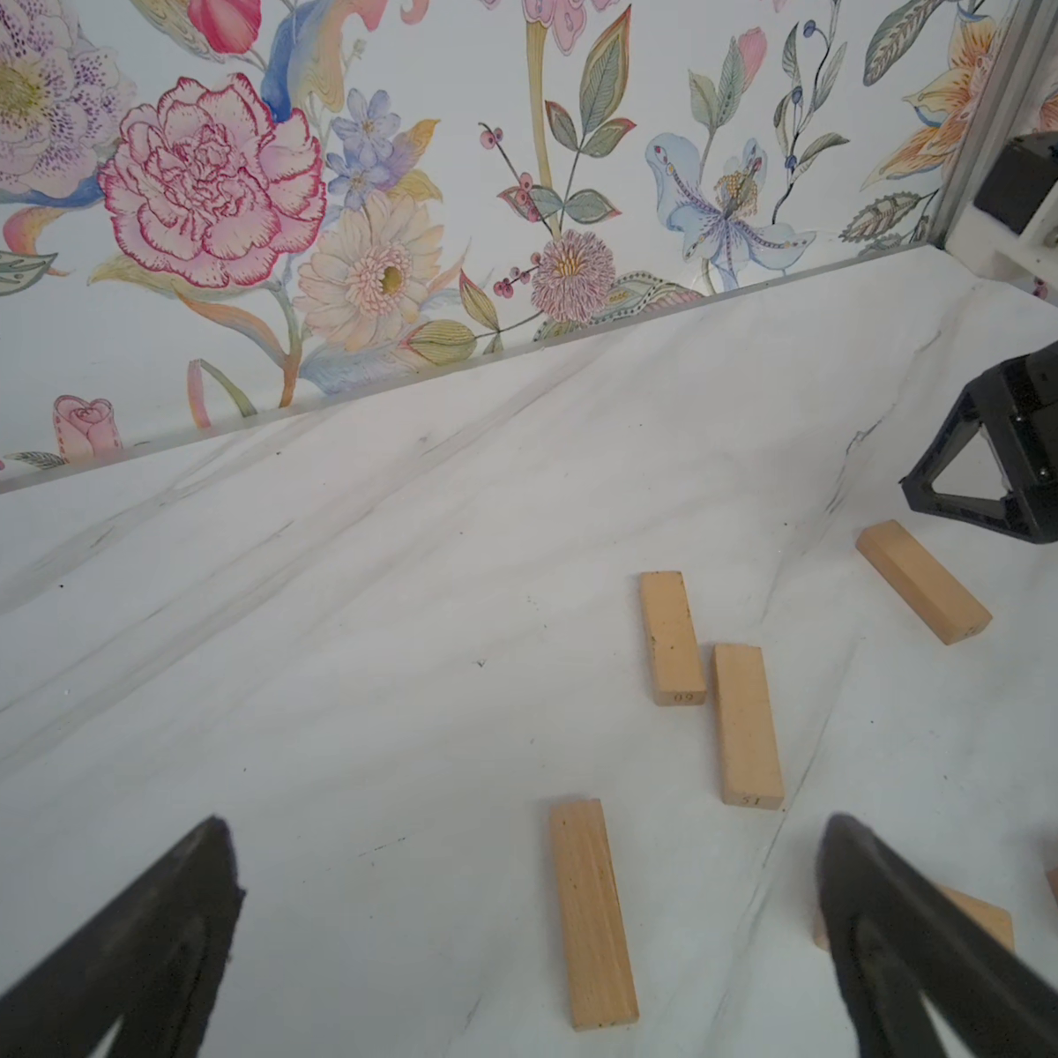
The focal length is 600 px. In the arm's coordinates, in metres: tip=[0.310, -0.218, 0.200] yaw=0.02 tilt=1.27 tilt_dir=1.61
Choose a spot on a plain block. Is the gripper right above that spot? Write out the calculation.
Plain block: at (898, 556)
Going straight down, the gripper lands at: (547, 1040)
Error right in the picture: about 0.217 m
Error up in the picture: about 0.206 m
Picture right, in the arm's axes = (cos(yaw), sin(yaw)) = (cos(0.02), sin(0.02)) = (1.000, 0.020)
Picture up, in the arm's axes = (-sin(yaw), cos(yaw)) = (-0.020, 1.000)
Move = error right * picture right + error up * picture up = 0.217 * (1.000, 0.020) + 0.206 * (-0.020, 1.000) = (0.213, 0.210) m
Target = tip + move = (0.310, -0.218) + (0.213, 0.210) = (0.523, -0.008) m
Distance to move = sqrt(0.213^2 + 0.210^2) = 0.299 m
Lined up (within 0.02 m)? 0.299 >= 0.02, so no
